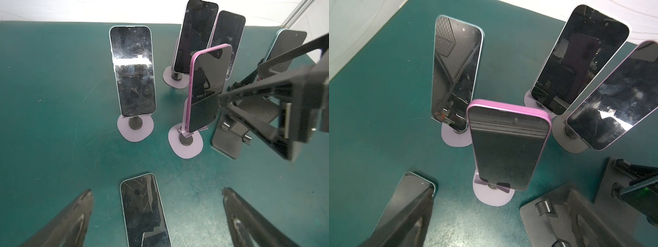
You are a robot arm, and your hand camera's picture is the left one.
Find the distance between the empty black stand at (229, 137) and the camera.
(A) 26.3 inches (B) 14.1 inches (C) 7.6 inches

B

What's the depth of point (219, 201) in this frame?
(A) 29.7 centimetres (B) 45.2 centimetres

A

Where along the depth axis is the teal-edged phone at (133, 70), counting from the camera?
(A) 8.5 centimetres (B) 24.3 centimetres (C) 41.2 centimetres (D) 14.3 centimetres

B

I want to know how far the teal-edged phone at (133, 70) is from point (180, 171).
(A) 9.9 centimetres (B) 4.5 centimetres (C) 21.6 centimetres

C

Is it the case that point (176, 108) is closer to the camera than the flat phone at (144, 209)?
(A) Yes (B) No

B

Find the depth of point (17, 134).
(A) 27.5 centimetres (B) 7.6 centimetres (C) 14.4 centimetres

A

